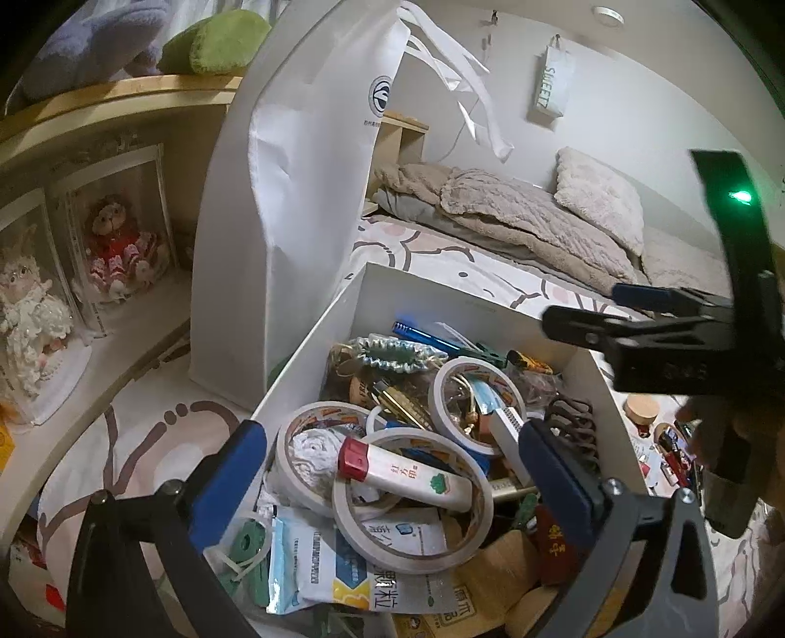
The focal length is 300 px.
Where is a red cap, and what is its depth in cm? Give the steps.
Location: (353, 459)
Edge pixels: (338, 455), (368, 462)
Size in pixels = √((368 − 338)² + (462 − 455)²) = 31 px
Real size ≈ 1.6 cm
Distance from the camera = focal length × real size / size in pixels = 300 × 1.6 / 31 = 15.5 cm
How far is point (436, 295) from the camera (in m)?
0.305
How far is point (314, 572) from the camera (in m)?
0.110
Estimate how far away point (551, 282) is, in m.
0.682
